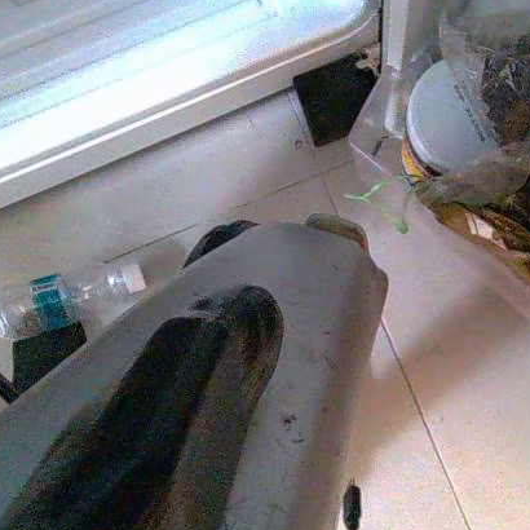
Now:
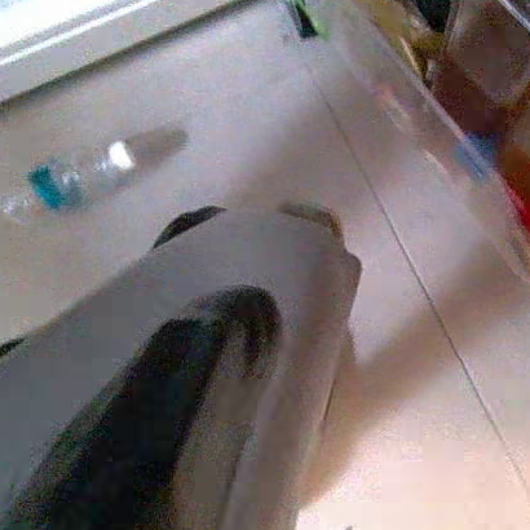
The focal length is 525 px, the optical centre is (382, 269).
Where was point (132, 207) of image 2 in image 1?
hidden
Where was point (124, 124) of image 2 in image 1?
[124, 237]
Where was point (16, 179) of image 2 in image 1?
[12, 289]
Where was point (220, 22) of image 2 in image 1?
[226, 130]
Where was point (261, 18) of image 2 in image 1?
[271, 123]
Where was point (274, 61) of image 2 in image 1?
[283, 174]
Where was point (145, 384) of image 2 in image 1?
on the gripper
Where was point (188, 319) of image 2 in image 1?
on the gripper
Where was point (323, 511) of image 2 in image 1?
out of view
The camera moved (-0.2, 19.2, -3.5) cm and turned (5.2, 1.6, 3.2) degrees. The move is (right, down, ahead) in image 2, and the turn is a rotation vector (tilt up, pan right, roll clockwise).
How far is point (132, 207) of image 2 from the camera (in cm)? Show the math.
Match in image 1: hidden, so can't triangulate
Depth: about 57.7 cm
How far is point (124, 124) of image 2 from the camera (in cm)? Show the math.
Match in image 1: (124, 237)
Lens distortion: small
Corrected for the turn = (124, 237) rotated by (-5.2, -1.6, -3.2) degrees = (106, 300)
Shift in y = 300 - 124 = 176 px
Pixels from centre = 300 - 269 = 31 px
Depth = (focal length * move down - pixels from centre * move ahead) / shift = (525 * 19.2 - 31 * (-3.5)) / 176 = (10080 - (-108.5)) / 176 = 10188.5 / 176 = 57.9 cm
